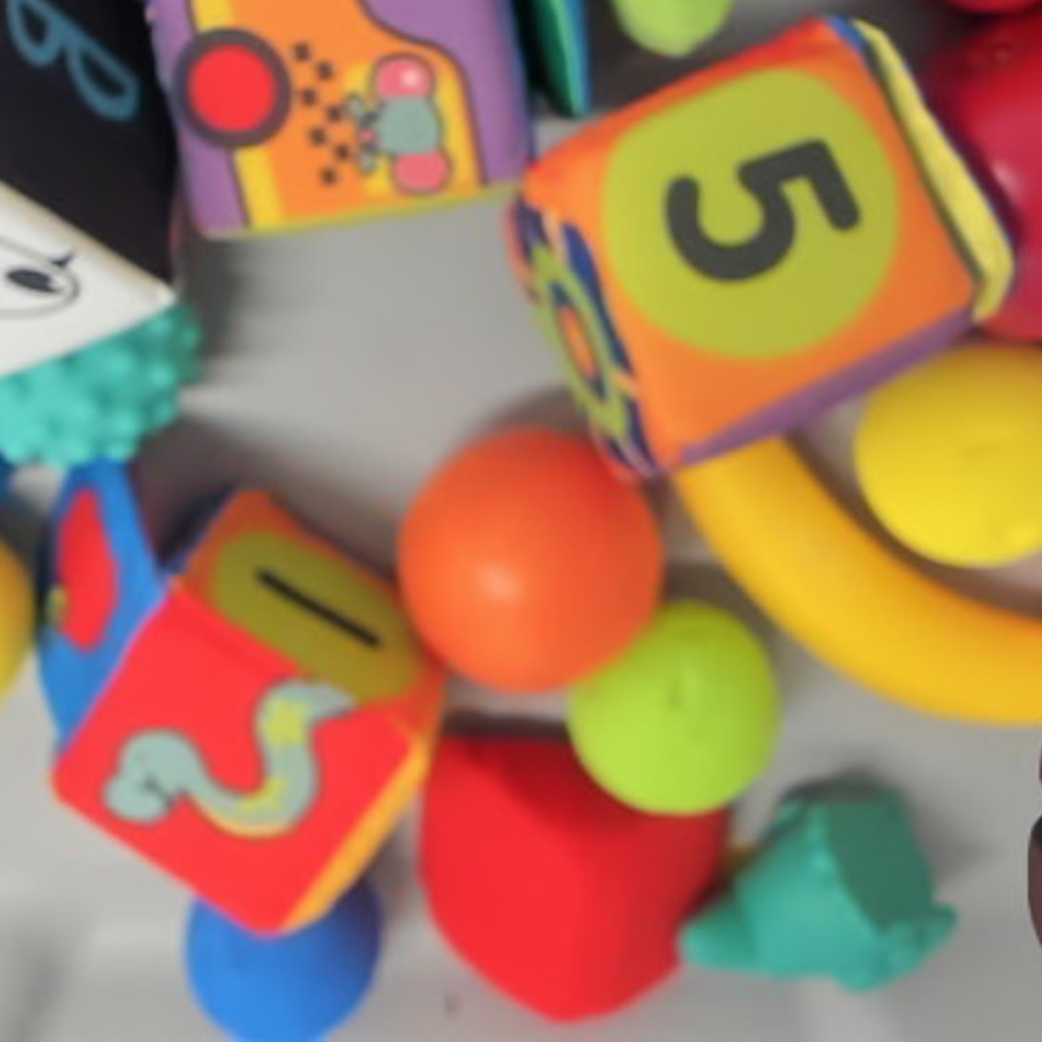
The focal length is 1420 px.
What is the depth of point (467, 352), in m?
0.408
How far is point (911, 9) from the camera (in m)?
0.366
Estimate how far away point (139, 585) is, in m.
0.365
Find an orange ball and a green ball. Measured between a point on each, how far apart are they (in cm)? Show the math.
Orange ball: at (532, 557), depth ≈ 36.0 cm
Green ball: at (675, 726), depth ≈ 38.8 cm
Difference across the image ≈ 6.3 cm
Depth difference = 38.8 - 36.0 = 2.8 cm
Straight-line distance = sqrt(difference across the image^2 + depth difference^2) = sqrt(6.3^2 + 2.8^2) = 6.9 cm
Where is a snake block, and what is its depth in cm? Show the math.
Location: (251, 748)
Edge pixels: (164, 866), (366, 572)
Apparent size = sqrt((366 - 164)^2 + (866 - 572)^2) = 357 px
Actual size ≈ 9.5 cm
Distance = focal length * actual size / apparent size = 1420 * 9.5 / 357 = 37.8 cm
